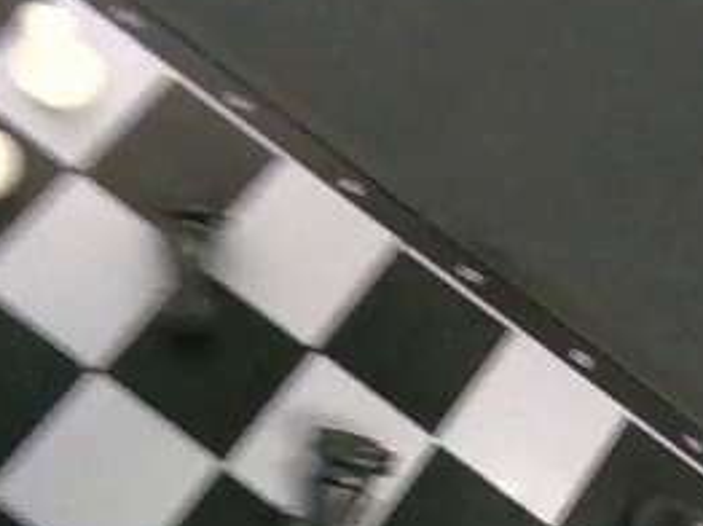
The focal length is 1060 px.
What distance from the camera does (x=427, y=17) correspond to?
28.0 centimetres

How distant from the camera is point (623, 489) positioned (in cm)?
22.4

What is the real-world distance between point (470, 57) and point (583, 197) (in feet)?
0.152

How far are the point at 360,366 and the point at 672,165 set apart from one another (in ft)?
0.349

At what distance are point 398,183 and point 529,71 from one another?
1.95 inches

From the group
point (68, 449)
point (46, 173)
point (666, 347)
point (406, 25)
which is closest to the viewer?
point (68, 449)

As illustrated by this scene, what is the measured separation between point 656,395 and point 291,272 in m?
0.087

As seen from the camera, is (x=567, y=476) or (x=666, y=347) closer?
(x=567, y=476)

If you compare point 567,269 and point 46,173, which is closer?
point 46,173

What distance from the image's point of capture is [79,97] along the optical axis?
0.780 ft

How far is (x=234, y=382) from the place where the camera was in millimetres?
222

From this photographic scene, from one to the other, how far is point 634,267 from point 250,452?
110 millimetres

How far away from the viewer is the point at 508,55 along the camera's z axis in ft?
0.918

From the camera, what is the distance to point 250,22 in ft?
0.894

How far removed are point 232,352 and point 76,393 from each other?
32 millimetres

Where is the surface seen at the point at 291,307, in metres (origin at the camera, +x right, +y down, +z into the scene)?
(-0.013, 0.010, 0.230)

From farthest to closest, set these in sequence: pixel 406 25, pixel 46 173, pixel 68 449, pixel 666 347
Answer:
pixel 406 25 → pixel 666 347 → pixel 46 173 → pixel 68 449

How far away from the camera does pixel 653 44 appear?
0.288 meters

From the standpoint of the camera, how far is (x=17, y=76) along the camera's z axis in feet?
0.789

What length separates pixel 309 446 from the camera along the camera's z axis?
0.219 meters

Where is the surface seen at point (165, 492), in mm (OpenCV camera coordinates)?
(-37, 46, 211)

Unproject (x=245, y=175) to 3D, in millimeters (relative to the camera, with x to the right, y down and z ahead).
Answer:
(-23, -19, 240)

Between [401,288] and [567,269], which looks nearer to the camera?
[401,288]
